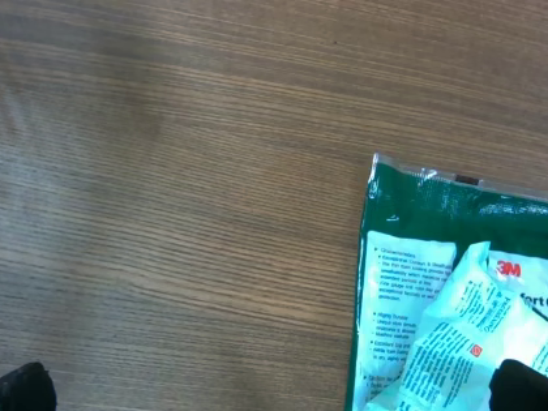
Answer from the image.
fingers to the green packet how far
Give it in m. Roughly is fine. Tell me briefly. Distance from the fingertips to the green packet: 0.19 metres.
